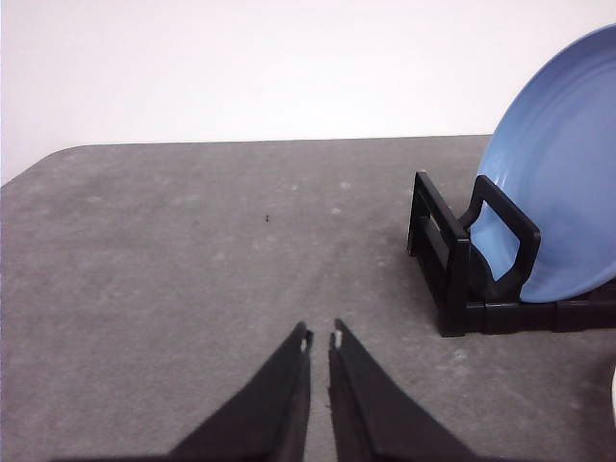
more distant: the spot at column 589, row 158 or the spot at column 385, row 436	spot at column 589, row 158
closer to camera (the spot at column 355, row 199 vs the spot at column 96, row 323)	spot at column 96, row 323
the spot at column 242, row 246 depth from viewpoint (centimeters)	42.7
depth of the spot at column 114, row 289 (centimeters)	36.9
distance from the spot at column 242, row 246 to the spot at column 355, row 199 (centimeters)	16.1
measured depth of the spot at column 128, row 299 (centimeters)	35.6
